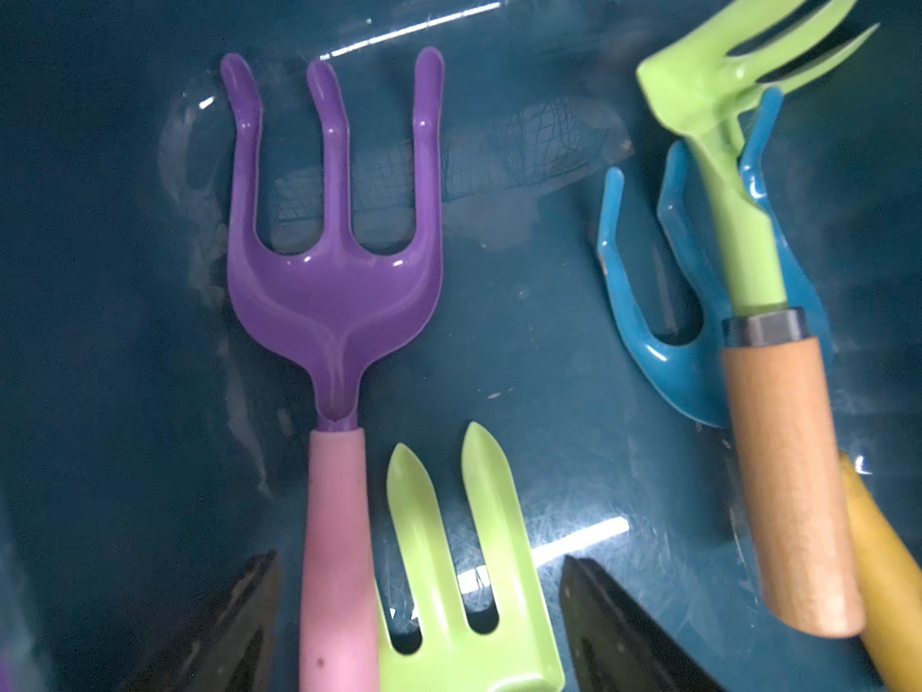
**To push the green fork at pixel (473,661) away from the green hoe at pixel (745,240), should I put my hand on the left or right side of the green fork at pixel (473,661), as seen from the camera? Format: JSON**
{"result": "right"}

**Which direction, as seen by the camera, would carry the purple hand rake at pixel (335,240) toward the green hoe at pixel (745,240) rather than away from it: right or left? Format: JSON**
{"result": "right"}

**Would at least one of these be false in the camera view: 'the blue rake at pixel (680,375) is right of the gripper', 'the gripper is left of the blue rake at pixel (680,375)'? Format: JSON**
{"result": "no"}

**If the image were wrongly displayed as its mirror image, which way would one look from the blue rake at pixel (680,375) to find the purple hand rake at pixel (335,240), right or left? Format: JSON**
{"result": "right"}

